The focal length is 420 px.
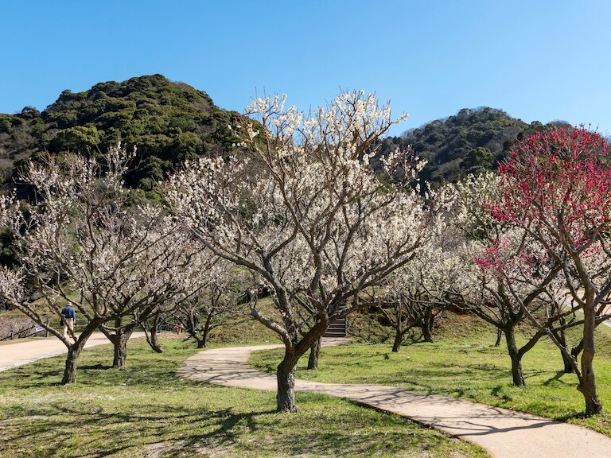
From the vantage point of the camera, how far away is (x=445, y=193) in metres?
16.4

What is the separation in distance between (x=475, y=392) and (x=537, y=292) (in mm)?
3207

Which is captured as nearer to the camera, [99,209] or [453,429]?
[453,429]

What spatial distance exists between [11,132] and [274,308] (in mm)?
72831

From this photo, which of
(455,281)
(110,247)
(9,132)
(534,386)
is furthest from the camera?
(9,132)

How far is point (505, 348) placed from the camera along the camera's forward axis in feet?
72.3

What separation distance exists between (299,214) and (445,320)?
24.0 m

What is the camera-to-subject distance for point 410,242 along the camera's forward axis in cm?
1298

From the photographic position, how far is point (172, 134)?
2539 inches

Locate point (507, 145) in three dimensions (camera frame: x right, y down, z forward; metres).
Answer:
(33.29, -13.83, 68.15)

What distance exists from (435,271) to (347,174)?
47.7 ft

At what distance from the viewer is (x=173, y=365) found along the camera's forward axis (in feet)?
59.3

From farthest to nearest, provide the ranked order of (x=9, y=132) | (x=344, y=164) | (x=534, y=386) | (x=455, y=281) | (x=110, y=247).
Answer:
1. (x=9, y=132)
2. (x=455, y=281)
3. (x=110, y=247)
4. (x=534, y=386)
5. (x=344, y=164)

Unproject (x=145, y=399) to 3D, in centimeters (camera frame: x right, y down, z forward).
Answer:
(-423, 452, 1138)

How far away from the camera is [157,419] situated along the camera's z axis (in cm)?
931

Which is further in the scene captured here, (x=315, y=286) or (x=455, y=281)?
(x=455, y=281)

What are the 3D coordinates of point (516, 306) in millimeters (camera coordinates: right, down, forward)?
(7235, 2652, 14129)

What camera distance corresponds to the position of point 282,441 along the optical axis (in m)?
7.53

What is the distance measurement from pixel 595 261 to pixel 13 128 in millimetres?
93583

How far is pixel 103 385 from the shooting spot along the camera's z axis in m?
13.2

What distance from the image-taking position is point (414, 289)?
26.0m

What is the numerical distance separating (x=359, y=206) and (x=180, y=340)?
24.7 m
